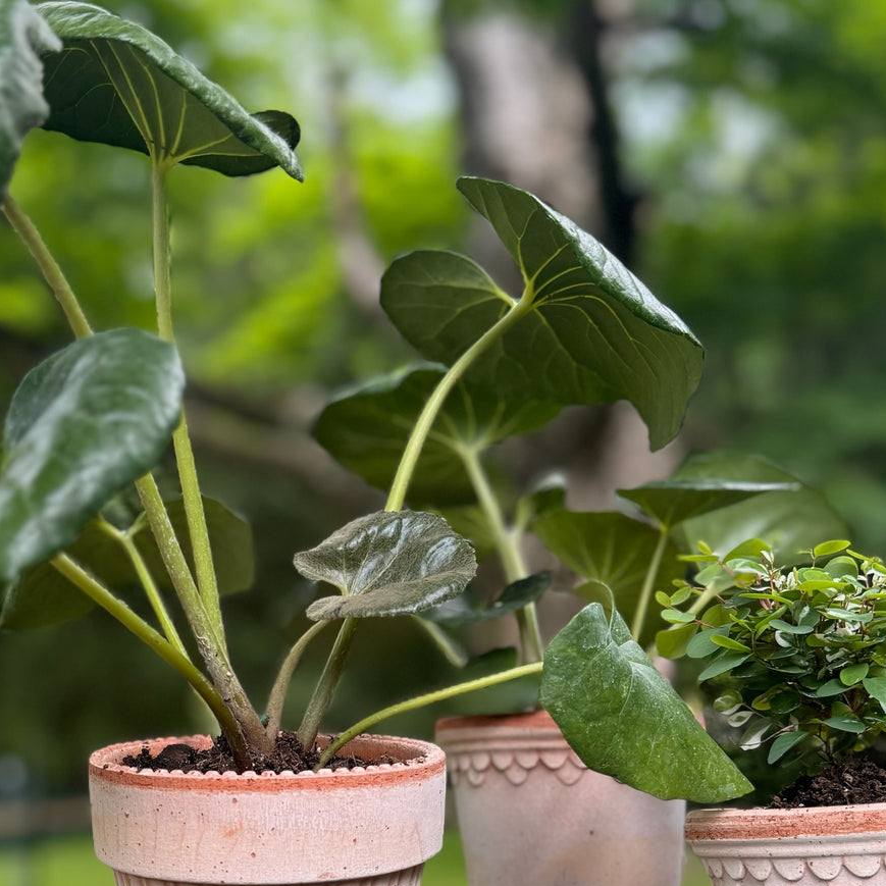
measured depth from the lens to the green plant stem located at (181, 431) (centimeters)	88
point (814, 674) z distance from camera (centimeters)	85
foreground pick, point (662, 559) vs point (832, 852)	point (832, 852)
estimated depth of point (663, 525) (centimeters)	98
